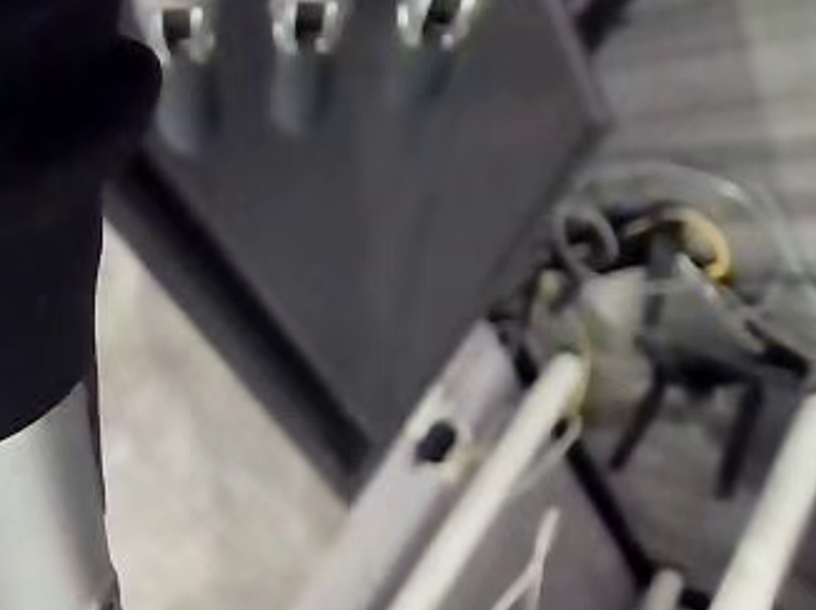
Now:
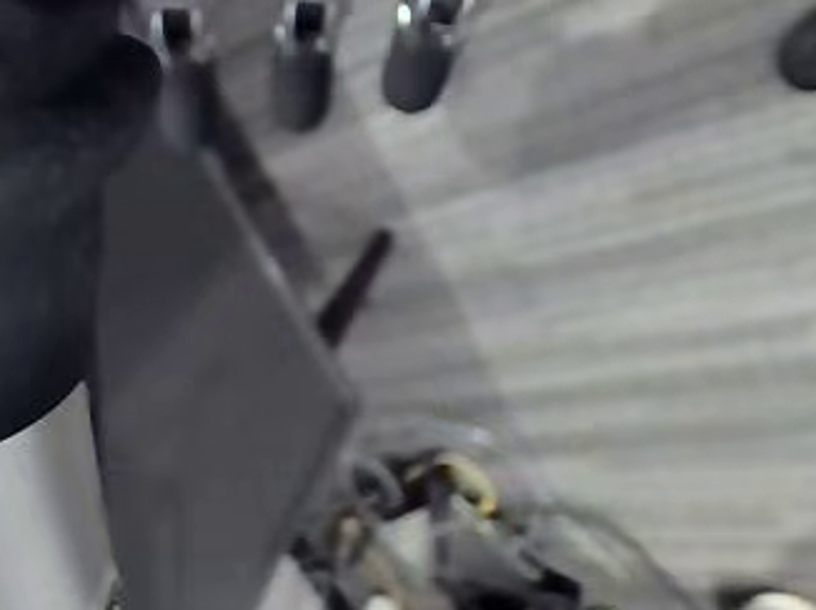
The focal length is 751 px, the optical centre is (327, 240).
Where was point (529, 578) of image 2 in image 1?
[749, 350]
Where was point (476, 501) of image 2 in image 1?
[705, 263]
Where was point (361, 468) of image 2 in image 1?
[576, 220]
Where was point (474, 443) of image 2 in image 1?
[721, 197]
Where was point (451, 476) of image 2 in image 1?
[682, 234]
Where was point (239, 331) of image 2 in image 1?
[494, 10]
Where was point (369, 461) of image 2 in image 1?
[586, 212]
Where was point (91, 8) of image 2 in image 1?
on the gripper
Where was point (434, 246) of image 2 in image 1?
out of view
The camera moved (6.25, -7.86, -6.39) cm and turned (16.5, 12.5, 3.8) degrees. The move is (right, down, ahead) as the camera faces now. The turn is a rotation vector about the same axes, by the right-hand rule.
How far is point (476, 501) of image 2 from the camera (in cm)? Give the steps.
Match in image 1: (705, 263)
Lens distortion: small
Without the rotation = (705, 263) rotated by (-16.5, -12.5, -3.8) degrees = (536, 458)
Parallax in x = 536 - 476 = 60 px
Pixels from centre = 536 - 327 = 209 px
Depth = (focal length * move right - pixels from centre * move ahead) / parallax = (751 * 6.25 - 209 * (-6.39)) / 60 = (4693.75 - (-1335.51)) / 60 = 6029.26 / 60 = 100.5 cm
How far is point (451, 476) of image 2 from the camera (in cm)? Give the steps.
Match in image 1: (682, 234)
Lens distortion: small
Without the rotation = (682, 234) rotated by (-16.5, -12.5, -3.8) degrees = (511, 431)
Parallax in x = 511 - 451 = 60 px
Pixels from centre = 511 - 327 = 184 px
Depth = (focal length * move right - pixels from centre * move ahead) / parallax = (751 * 6.25 - 184 * (-6.39)) / 60 = (4693.75 - (-1175.76)) / 60 = 5869.51 / 60 = 97.8 cm
